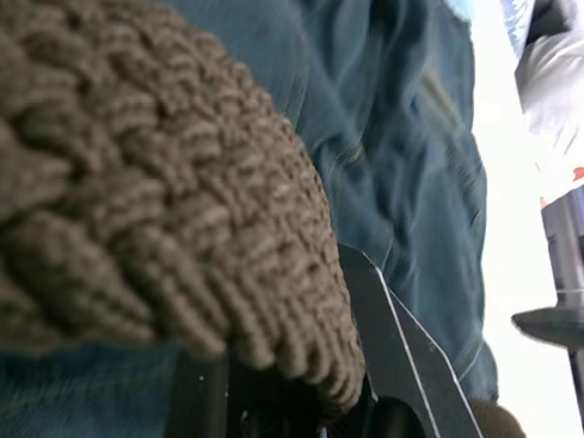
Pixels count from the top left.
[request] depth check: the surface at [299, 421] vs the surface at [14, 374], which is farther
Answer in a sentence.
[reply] The surface at [14, 374] is further.
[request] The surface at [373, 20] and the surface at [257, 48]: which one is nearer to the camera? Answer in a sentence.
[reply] The surface at [257, 48] is closer to the camera.
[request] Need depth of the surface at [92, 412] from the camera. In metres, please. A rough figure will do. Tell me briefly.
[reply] About 0.12 meters.
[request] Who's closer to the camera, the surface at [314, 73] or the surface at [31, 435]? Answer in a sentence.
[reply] The closer one is the surface at [31, 435].
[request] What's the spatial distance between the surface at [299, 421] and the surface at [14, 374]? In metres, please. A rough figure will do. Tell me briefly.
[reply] ~0.09 meters
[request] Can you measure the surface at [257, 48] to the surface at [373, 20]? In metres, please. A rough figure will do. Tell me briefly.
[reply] Just about 0.13 meters.
